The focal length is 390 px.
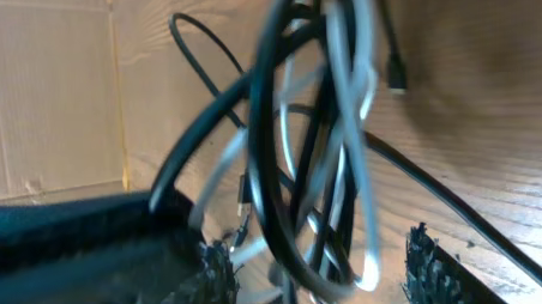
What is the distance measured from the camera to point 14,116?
0.813 m

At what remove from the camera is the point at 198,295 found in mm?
79

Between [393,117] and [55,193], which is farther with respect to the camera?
[55,193]

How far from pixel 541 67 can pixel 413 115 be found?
72 mm

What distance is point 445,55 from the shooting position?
18.9 cm

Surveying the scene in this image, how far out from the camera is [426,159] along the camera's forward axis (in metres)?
0.208

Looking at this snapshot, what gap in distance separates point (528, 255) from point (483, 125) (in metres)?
0.063

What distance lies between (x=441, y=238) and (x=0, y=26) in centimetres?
88.9

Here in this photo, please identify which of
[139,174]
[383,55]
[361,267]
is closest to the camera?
[383,55]

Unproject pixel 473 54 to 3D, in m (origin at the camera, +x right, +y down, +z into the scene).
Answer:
(0.097, -0.047, 0.176)

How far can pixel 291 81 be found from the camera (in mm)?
309

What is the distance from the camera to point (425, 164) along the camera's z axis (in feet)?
0.688

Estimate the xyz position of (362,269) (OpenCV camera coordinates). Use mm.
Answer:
(64, 82, 269)

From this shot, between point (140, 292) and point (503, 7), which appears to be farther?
point (503, 7)

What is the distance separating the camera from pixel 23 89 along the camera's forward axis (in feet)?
2.674

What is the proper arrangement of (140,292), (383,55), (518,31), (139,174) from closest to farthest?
1. (140,292)
2. (518,31)
3. (383,55)
4. (139,174)

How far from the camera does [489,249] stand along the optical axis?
0.183m

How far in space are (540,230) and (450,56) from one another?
0.091 meters

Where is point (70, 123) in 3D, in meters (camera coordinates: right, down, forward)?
(-0.422, -0.061, 0.866)

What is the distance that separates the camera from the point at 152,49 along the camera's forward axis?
2.092ft

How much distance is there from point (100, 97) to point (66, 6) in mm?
198

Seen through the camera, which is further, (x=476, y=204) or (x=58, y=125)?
(x=58, y=125)
